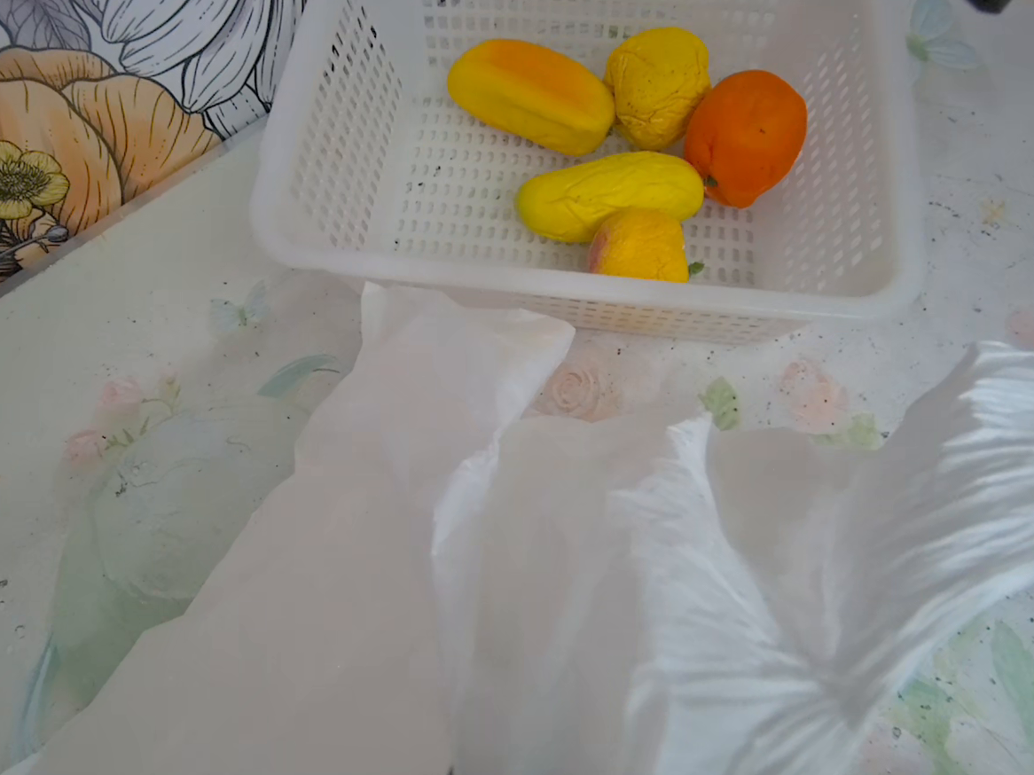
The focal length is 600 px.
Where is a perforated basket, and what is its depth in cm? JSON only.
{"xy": [389, 183], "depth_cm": 44.7}
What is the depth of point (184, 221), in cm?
45.6
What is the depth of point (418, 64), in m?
0.470
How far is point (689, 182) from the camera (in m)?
0.390
